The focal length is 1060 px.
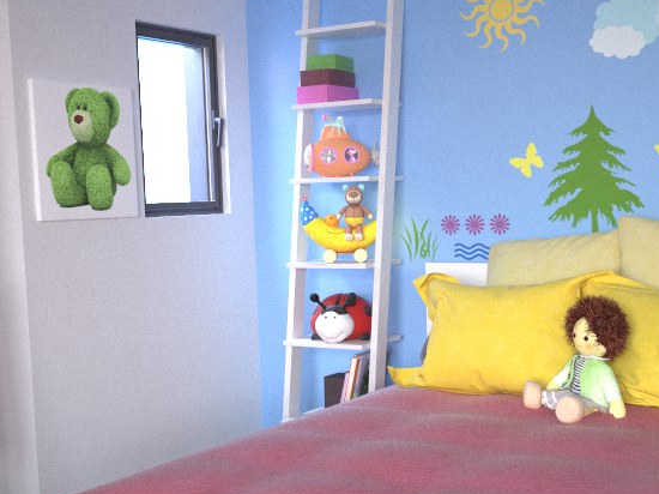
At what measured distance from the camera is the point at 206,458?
2.47 meters

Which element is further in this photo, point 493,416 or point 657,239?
point 657,239

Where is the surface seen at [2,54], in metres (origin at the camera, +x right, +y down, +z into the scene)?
(-1.00, -0.59, 3.32)

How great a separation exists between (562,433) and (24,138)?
1.89 m

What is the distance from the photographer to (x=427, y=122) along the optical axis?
3901 millimetres

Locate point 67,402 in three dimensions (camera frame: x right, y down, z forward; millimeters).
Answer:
(-860, 511, 3474)

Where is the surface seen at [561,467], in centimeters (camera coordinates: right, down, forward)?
(49, 47, 221)

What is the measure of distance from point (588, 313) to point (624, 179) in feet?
3.04

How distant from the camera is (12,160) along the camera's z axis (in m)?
3.33

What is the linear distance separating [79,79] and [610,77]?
5.73 feet

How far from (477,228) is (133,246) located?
1.22 m

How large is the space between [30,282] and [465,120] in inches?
63.1

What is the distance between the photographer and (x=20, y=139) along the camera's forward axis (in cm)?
333

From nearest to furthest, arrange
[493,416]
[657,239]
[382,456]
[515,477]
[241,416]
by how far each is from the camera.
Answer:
1. [515,477]
2. [382,456]
3. [493,416]
4. [657,239]
5. [241,416]

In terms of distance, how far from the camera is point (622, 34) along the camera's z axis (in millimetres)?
3503

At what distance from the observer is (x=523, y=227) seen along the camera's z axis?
147 inches

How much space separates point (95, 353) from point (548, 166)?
1.67m

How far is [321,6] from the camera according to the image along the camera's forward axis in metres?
4.12

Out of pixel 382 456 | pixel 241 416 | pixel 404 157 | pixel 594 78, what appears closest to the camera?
pixel 382 456

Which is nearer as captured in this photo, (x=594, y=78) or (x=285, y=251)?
(x=594, y=78)

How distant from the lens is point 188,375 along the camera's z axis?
3990 mm

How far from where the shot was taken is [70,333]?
349 cm

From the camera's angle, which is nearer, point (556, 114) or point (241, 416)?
point (556, 114)
